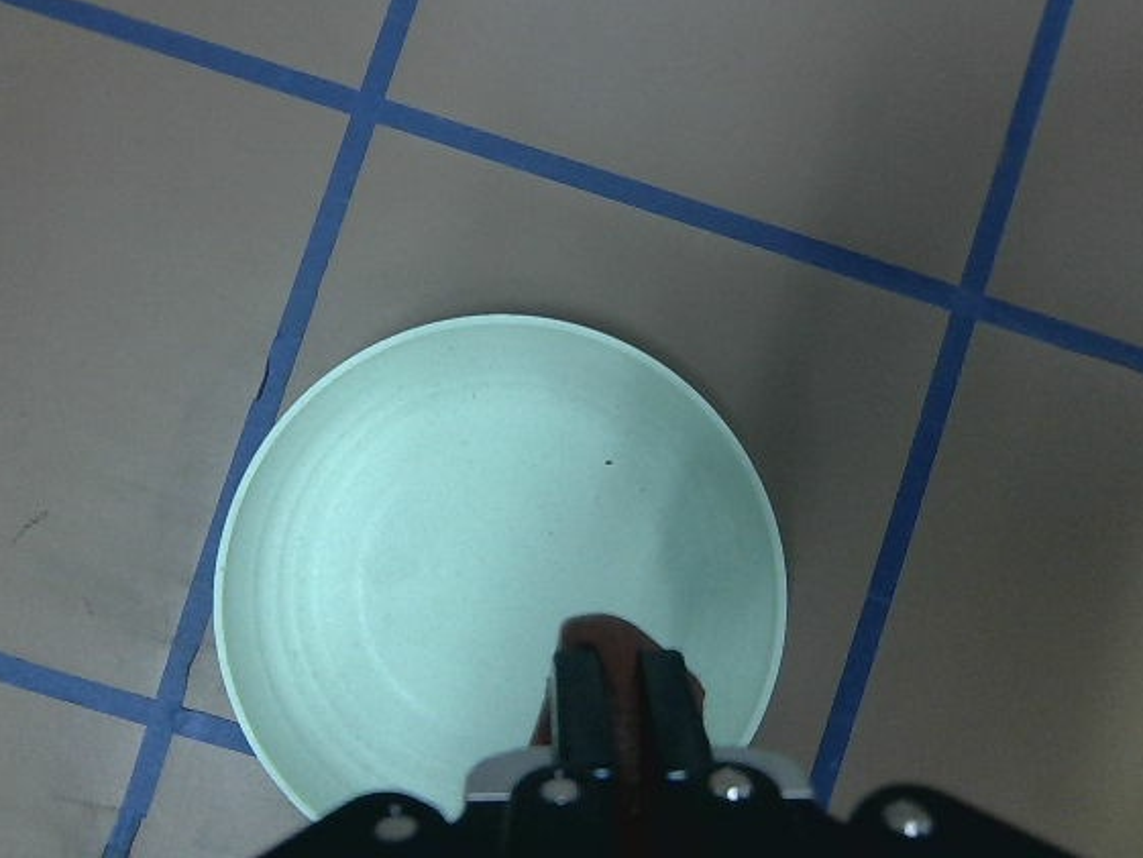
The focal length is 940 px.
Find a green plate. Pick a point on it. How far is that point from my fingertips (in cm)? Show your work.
Where the fingertips would meet: pixel (616, 710), depth ≈ 16.0 cm
Green plate: pixel (494, 475), depth ≈ 35.2 cm
Forward = object depth − fingertip depth = 35.2 − 16.0 = 19.2 cm
Right of the fingertips ≈ -3.2 cm
Down from the fingertips ≈ -1.8 cm
Total distance = √(forward² + right² + down²) = √(19.2² + (-3.2)² + (-1.8)²) = 19.5 cm
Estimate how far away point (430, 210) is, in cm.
35.9
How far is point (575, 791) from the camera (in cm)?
11.4
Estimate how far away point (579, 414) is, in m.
0.353
